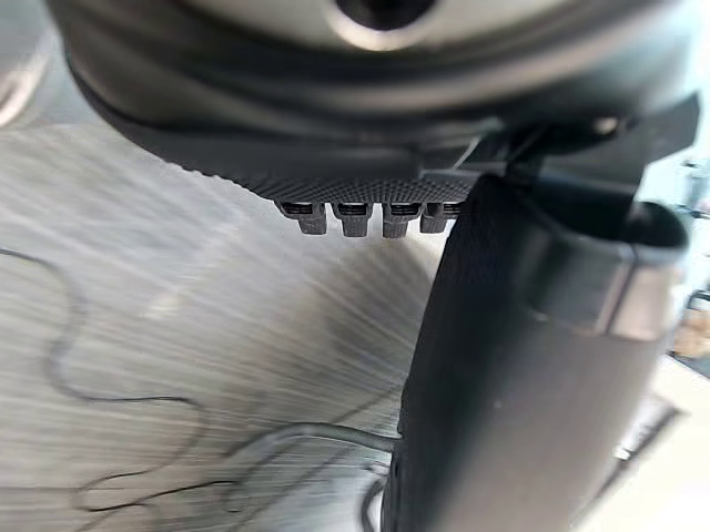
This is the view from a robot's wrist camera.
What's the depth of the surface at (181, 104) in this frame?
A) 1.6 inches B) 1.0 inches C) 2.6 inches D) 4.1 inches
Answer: A) 1.6 inches
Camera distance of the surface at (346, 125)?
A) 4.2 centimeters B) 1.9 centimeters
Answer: A) 4.2 centimeters
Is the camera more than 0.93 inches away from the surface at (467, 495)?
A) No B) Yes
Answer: B) Yes
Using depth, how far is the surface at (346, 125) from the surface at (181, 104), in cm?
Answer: 2.1 centimeters
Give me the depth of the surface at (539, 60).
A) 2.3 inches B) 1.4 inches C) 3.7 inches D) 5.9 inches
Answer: B) 1.4 inches
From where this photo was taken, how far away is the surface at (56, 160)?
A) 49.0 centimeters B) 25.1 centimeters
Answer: A) 49.0 centimeters
